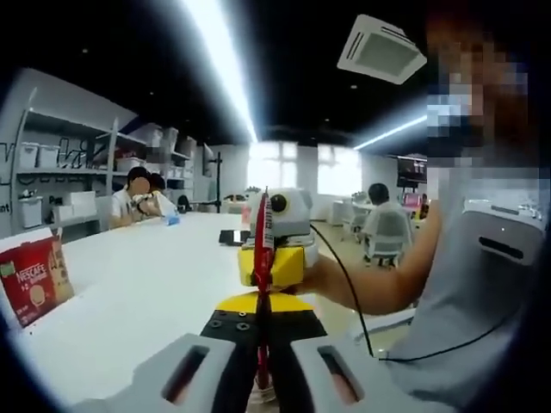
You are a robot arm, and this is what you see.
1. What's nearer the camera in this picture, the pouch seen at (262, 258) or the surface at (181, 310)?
pouch seen at (262, 258)
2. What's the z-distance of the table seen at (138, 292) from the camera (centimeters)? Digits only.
35
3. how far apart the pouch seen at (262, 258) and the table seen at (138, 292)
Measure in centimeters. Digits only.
45
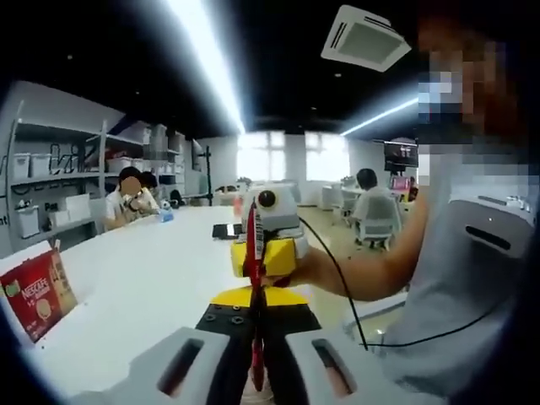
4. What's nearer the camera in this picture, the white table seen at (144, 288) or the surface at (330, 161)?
white table seen at (144, 288)
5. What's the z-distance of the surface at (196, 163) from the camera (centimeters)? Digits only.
191
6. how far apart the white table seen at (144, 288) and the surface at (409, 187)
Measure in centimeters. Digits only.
302
